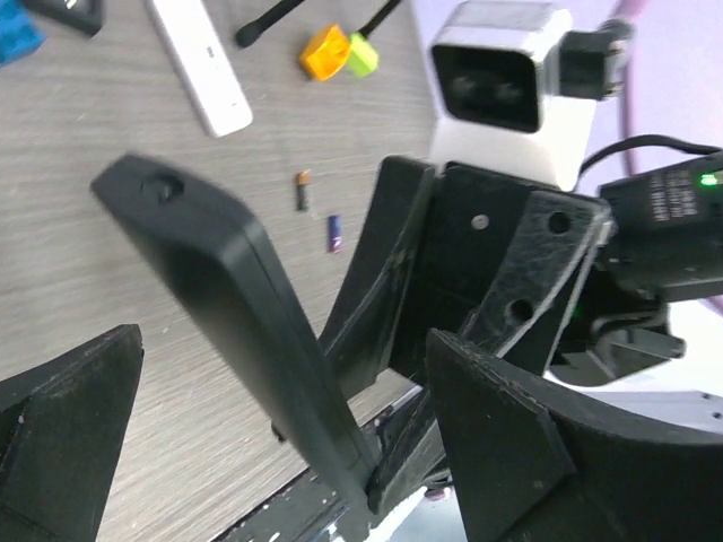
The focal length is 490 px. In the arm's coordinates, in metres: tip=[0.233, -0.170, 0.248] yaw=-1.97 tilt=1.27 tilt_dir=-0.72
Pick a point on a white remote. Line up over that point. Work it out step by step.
White remote: pixel (175, 27)
Spot straight below the gripper: (22, 369)
Offset right in the picture ≈ 0.075 m
Offset up in the picture ≈ 0.292 m
Picture right, in the arm's axes = (cos(yaw), sin(yaw)) = (cos(-1.97), sin(-1.97)) = (-0.389, -0.921)
Picture up, in the arm's axes = (-sin(yaw), cos(yaw)) = (0.921, -0.389)
Move = offset right × picture right + offset up × picture up = 0.075 × (-0.389, -0.921) + 0.292 × (0.921, -0.389) = (0.240, -0.183) m
Goal = tip + move = (0.233, -0.170) + (0.240, -0.183) = (0.473, -0.353) m
Distance to move = √(0.240² + (-0.183)²) = 0.302 m
Lined up to begin with (within 0.02 m)? 0.302 ≥ 0.02, so no
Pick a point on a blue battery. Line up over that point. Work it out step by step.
Blue battery: pixel (334, 234)
Spot straight below the gripper: (22, 369)
Offset right in the picture ≈ 0.303 m
Offset up in the picture ≈ 0.165 m
Picture right, in the arm's axes = (cos(yaw), sin(yaw)) = (cos(-1.97), sin(-1.97)) = (-0.389, -0.921)
Picture up, in the arm's axes = (-sin(yaw), cos(yaw)) = (0.921, -0.389)
Move = offset right × picture right + offset up × picture up = 0.303 × (-0.389, -0.921) + 0.165 × (0.921, -0.389) = (0.034, -0.343) m
Goal = tip + move = (0.233, -0.170) + (0.034, -0.343) = (0.267, -0.513) m
Distance to move = √(0.034² + (-0.343)²) = 0.345 m
Lined up to begin with (within 0.02 m)? 0.345 ≥ 0.02, so no
